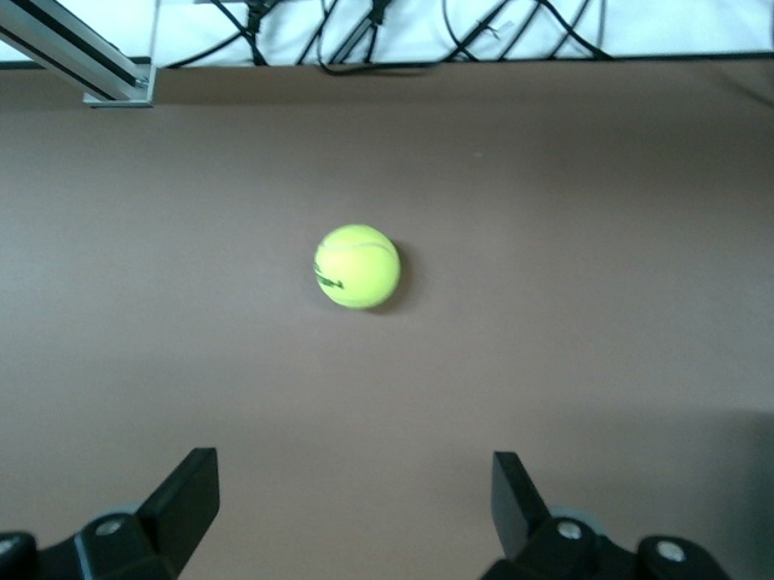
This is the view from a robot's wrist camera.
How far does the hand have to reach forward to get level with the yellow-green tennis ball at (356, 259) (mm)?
That'd be 200 millimeters.
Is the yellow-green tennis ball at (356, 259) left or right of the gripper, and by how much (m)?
Best guess: 0.013 meters to the left.
